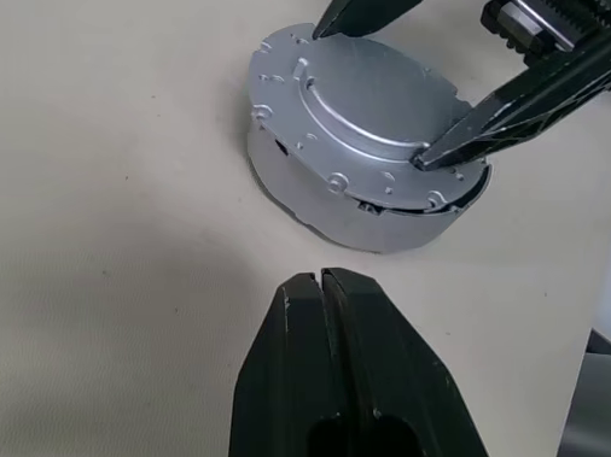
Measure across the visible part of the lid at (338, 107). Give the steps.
Actual size ≈ 9.0 cm
Edges: (250, 63), (481, 179)
Apparent size = √((481 - 250)² + (179 - 63)²) = 258 px
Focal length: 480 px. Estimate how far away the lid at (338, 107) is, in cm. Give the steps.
Distance = focal length · actual size / apparent size = 480 · 9.0 / 258 = 16.7 cm
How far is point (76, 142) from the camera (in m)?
0.167
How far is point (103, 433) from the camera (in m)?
0.124
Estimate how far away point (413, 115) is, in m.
0.168
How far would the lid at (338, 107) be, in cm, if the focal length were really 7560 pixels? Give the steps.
Distance = focal length · actual size / apparent size = 7560 · 9.0 / 258 = 263.7 cm
